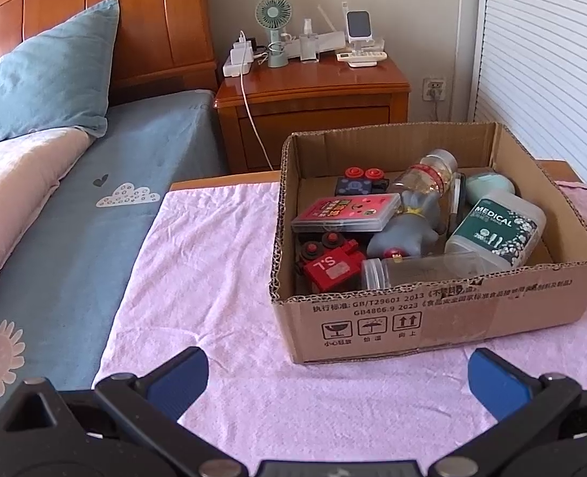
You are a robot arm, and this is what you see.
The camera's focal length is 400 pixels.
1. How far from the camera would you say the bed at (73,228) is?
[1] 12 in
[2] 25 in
2
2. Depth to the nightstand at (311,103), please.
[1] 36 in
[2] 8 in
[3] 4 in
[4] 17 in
1
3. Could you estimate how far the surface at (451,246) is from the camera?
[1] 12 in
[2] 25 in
1
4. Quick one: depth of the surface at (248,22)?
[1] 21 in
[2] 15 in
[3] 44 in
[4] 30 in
3
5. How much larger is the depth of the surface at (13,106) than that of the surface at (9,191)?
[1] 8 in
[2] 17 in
1
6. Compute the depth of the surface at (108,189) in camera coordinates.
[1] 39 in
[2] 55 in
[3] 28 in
3
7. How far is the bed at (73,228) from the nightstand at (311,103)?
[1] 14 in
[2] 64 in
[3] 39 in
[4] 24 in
4
